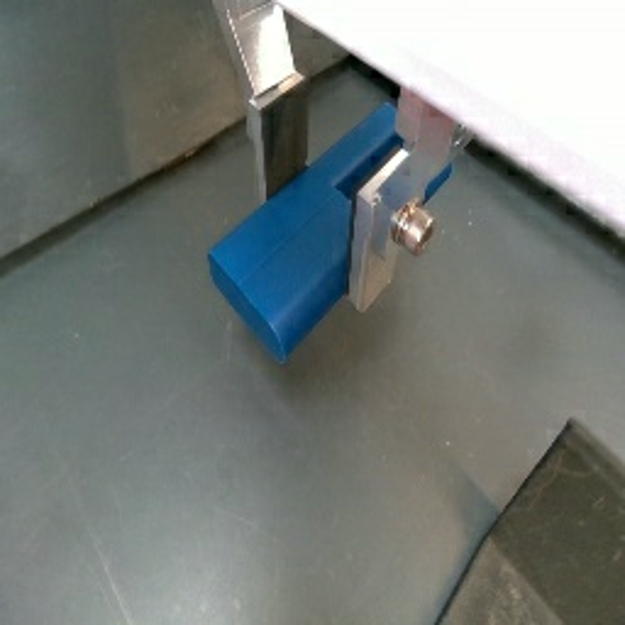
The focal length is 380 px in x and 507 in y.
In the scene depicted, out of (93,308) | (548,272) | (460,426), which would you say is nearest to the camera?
(460,426)

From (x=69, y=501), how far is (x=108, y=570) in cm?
2.5

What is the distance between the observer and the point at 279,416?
0.155m

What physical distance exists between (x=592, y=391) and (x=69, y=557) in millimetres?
213

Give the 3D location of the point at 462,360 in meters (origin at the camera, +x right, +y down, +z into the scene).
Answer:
(0.071, 0.016, 0.171)

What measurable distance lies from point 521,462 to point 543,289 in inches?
3.02

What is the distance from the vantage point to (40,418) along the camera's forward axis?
0.151 meters

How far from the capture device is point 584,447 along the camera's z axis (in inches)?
4.54

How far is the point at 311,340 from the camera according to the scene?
0.566ft

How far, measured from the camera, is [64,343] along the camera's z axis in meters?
0.167

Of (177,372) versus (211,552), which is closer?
(211,552)

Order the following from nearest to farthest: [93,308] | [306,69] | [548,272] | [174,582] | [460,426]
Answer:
[174,582] → [460,426] → [93,308] → [548,272] → [306,69]

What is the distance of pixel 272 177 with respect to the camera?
0.142m

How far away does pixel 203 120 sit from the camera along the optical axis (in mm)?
223

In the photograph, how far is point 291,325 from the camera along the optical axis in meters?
0.122

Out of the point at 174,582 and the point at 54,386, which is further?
the point at 54,386

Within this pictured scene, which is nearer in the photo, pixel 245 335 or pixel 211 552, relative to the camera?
pixel 211 552

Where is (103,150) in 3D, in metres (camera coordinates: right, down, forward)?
(-0.105, -0.064, 0.197)

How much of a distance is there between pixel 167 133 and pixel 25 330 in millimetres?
105

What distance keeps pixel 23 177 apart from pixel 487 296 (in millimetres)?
229

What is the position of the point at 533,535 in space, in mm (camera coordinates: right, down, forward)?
(74, 55, 123)

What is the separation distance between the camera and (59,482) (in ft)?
0.459

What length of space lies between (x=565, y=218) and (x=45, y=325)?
274 mm
